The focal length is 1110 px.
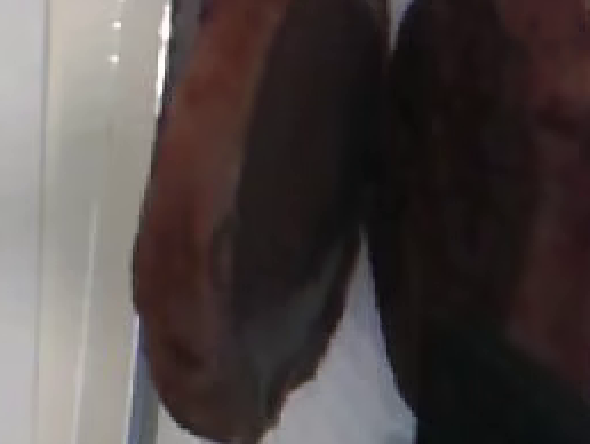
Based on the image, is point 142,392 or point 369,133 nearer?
point 369,133

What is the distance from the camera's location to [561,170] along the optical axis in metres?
0.158

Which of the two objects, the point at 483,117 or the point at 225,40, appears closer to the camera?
the point at 225,40

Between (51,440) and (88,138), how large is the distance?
69mm

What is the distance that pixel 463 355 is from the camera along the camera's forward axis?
11.0 cm

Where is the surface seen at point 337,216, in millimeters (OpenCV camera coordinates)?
(8, -1, 217)

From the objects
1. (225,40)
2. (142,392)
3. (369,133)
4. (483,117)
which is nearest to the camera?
(225,40)

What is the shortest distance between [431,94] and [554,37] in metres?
0.046

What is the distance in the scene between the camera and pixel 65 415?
24.8 cm

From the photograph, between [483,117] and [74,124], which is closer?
[483,117]

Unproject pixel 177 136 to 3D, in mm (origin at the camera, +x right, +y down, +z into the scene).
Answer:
(-17, -12, 159)

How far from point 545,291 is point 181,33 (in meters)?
0.106

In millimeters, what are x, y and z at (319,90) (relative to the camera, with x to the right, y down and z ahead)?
(4, -22, 187)

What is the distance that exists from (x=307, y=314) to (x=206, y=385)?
4.2 cm

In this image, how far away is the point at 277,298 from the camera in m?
0.188

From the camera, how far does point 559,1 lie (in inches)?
6.69

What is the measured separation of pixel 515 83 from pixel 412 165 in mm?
52

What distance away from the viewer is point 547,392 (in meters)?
0.104

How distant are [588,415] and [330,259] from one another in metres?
0.119

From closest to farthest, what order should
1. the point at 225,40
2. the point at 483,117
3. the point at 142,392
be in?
the point at 225,40
the point at 483,117
the point at 142,392

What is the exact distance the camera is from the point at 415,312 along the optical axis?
0.211m

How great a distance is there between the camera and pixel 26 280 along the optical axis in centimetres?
23.9

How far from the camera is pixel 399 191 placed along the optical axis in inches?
8.85
